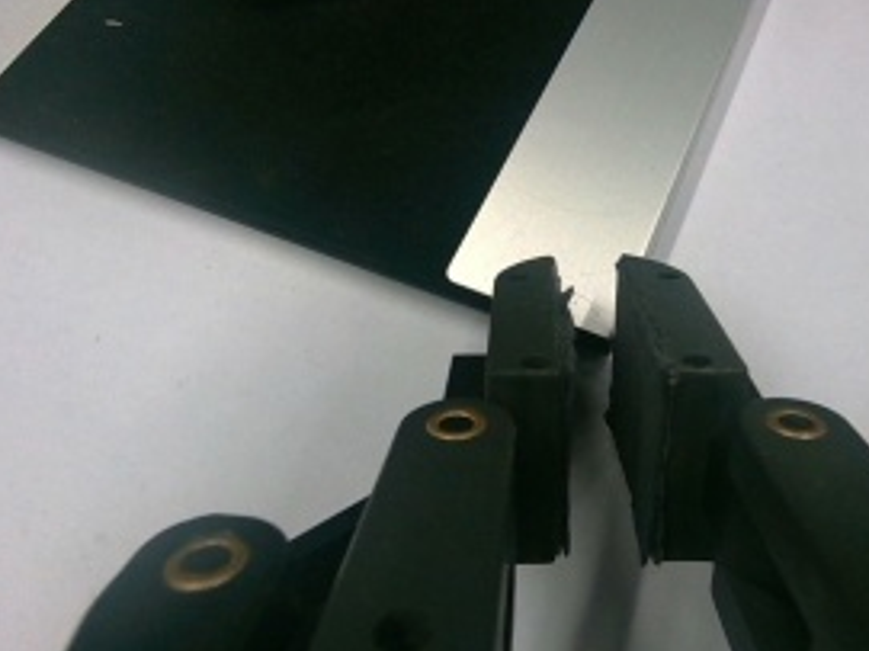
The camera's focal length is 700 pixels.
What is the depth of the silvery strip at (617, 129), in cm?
14.4
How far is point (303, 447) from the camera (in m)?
0.108
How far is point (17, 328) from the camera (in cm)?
11.8
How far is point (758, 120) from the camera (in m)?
0.132
